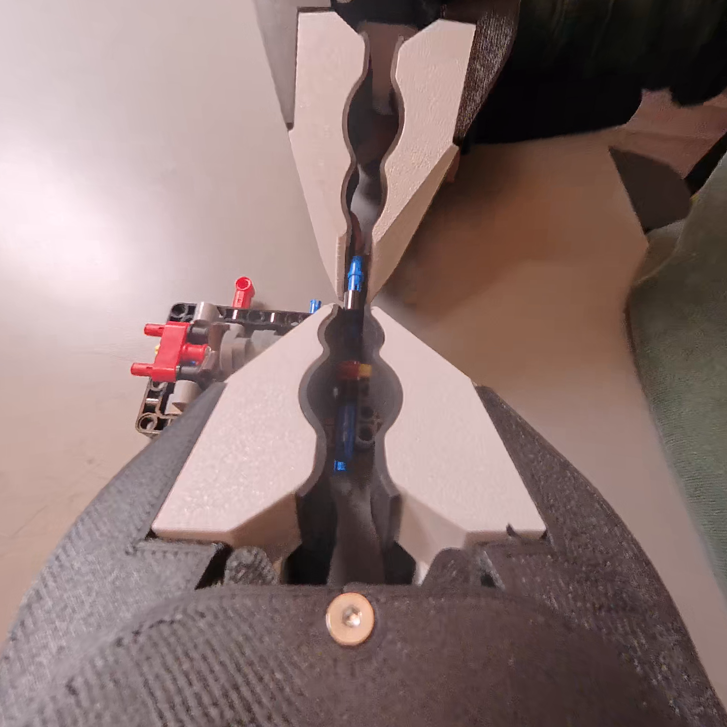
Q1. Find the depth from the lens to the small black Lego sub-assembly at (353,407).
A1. It's about 141 millimetres away.

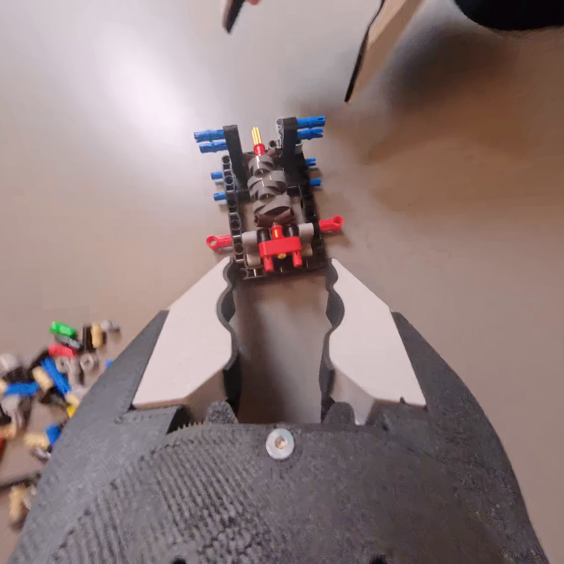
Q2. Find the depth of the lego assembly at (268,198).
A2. It's about 132 millimetres away.

